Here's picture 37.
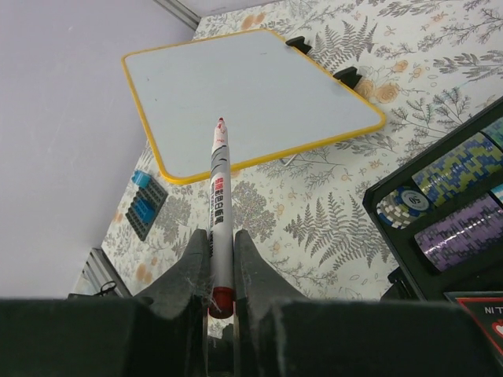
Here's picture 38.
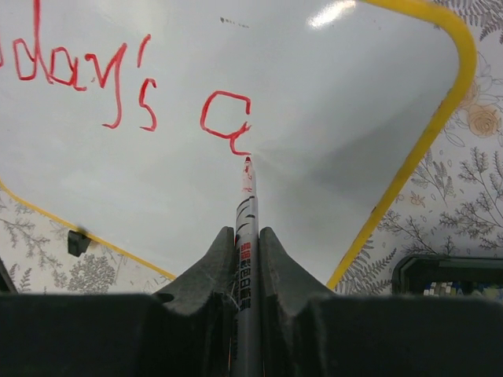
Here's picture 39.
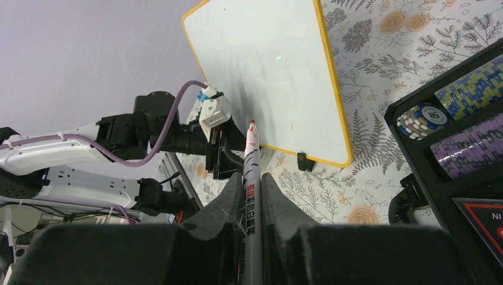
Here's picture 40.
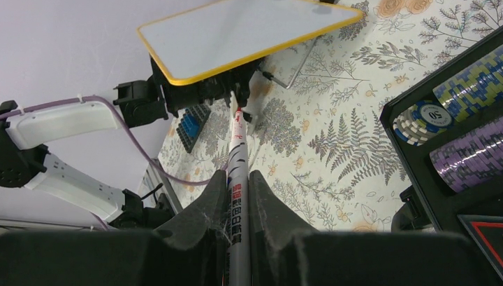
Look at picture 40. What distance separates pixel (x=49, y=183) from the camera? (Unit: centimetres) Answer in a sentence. The camera sees pixel (x=49, y=183) at a depth of 55.1 centimeters.
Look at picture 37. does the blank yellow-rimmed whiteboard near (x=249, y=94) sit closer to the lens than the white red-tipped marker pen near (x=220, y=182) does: No.
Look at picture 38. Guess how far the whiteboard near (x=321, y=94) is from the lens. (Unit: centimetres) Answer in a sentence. Along the camera's viewing axis, the whiteboard near (x=321, y=94) is 16.4 centimeters out.
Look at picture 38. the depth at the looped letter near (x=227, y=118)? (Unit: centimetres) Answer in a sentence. The camera's distance to the looped letter near (x=227, y=118) comes out to 19.4 centimeters.
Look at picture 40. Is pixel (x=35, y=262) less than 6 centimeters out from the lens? Yes.
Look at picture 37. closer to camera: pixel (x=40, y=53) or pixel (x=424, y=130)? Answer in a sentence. Of pixel (x=40, y=53) and pixel (x=424, y=130), the shallower in depth is pixel (x=424, y=130).
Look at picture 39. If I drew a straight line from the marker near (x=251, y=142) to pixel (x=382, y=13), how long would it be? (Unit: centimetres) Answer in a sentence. Going straight from the marker near (x=251, y=142) to pixel (x=382, y=13) covers 39.9 centimeters.
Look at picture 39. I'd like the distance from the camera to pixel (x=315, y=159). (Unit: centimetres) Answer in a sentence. Pixel (x=315, y=159) is at a depth of 39.7 centimeters.
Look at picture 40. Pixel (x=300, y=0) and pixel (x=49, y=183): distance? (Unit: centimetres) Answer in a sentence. The Euclidean distance from pixel (x=300, y=0) to pixel (x=49, y=183) measures 55.8 centimeters.
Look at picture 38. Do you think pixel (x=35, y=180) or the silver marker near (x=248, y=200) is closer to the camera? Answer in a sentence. From the camera's viewpoint, the closer of pixel (x=35, y=180) and the silver marker near (x=248, y=200) is the silver marker near (x=248, y=200).
